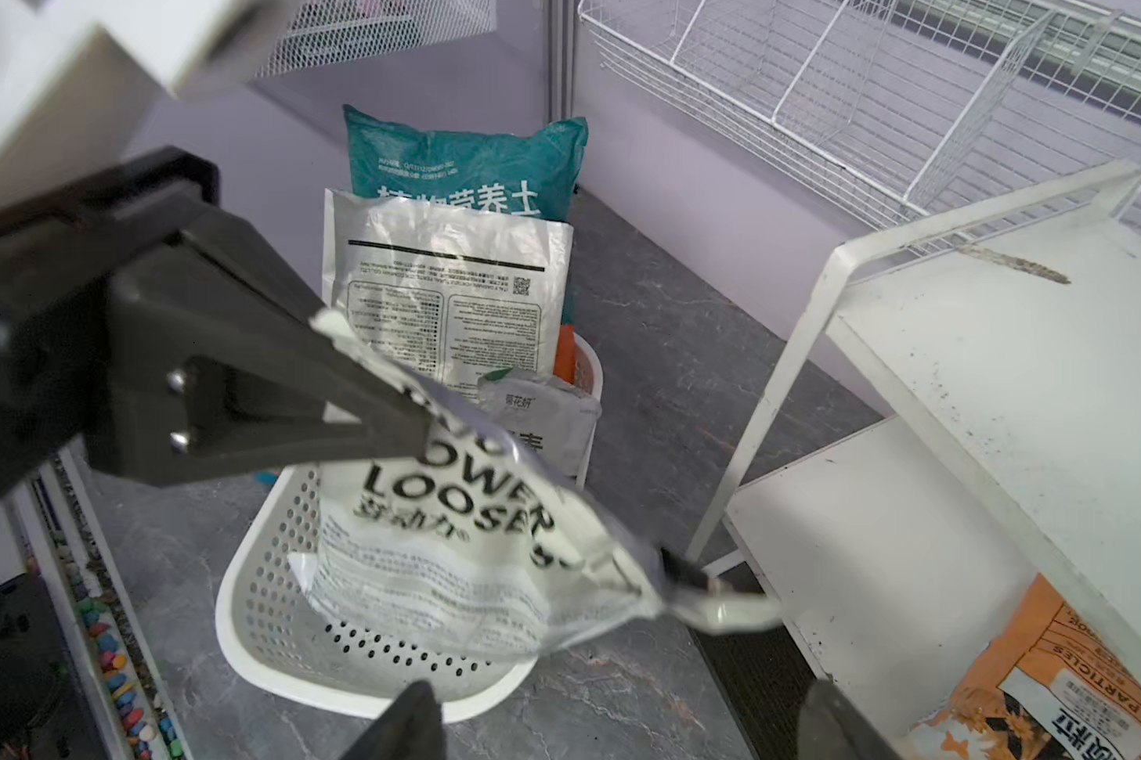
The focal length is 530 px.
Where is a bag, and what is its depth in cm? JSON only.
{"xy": [442, 279], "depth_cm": 42.2}
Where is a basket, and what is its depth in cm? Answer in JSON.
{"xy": [395, 5], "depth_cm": 43.5}
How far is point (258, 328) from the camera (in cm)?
12.1
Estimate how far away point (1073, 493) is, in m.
0.18
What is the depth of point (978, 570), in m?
0.35
